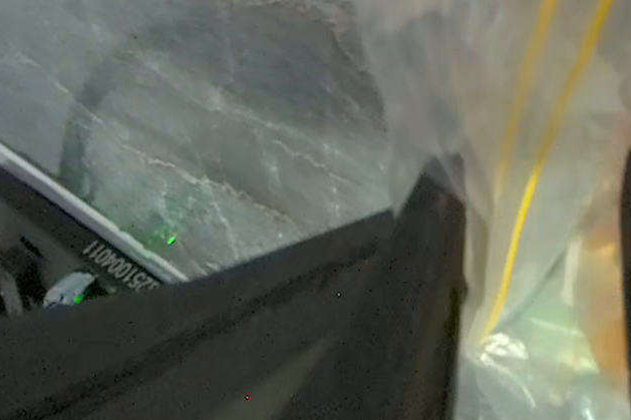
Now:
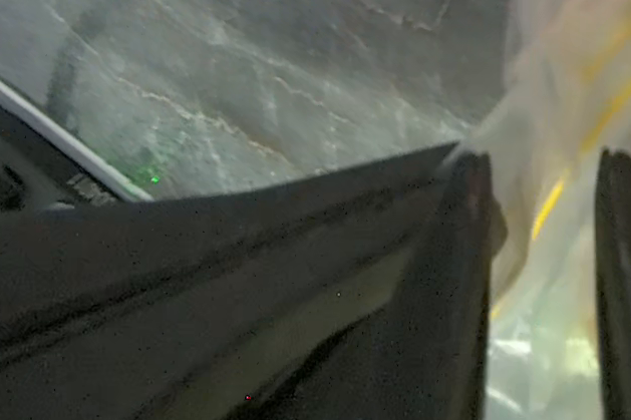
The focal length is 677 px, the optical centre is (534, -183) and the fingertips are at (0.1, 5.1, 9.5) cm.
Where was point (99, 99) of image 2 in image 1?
[108, 167]
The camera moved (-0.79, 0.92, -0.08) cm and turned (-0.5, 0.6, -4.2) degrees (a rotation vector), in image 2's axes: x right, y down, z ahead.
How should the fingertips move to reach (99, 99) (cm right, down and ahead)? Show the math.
Match in image 1: (108, 167)
Lens distortion: small, but non-square pixels can throw off triangulation
Estimated depth: about 24.5 cm
Right of the camera: about -15.8 cm
Down from the camera: about 9.6 cm
Offset = (right, down, depth) - fingertips = (-15.8, 9.6, 24.5) - (0.1, 5.1, 9.5) = (-15.9, 4.5, 15.0) cm
Between the fingers? no
